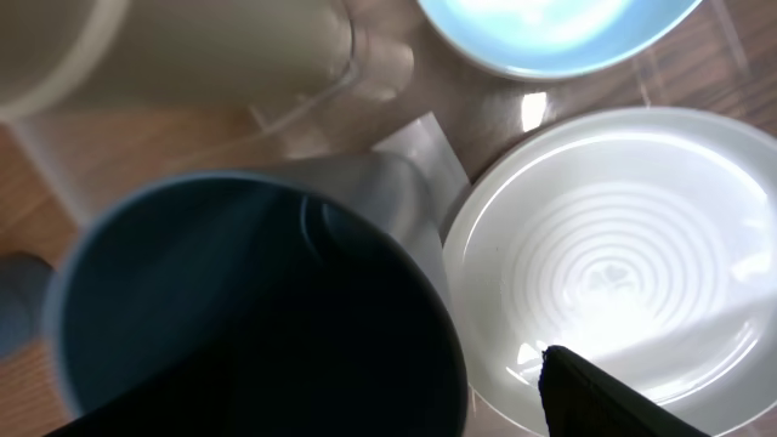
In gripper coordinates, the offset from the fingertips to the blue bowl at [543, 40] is 7.4 centimeters to the right, 6.7 centimeters up and 13.5 centimeters forward.
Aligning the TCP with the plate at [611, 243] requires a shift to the right.
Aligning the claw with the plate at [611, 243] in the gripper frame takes 12.0 centimeters to the right and 3.3 centimeters down.
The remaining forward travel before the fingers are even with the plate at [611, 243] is 11.4 centimeters.
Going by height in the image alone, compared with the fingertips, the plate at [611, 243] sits higher.
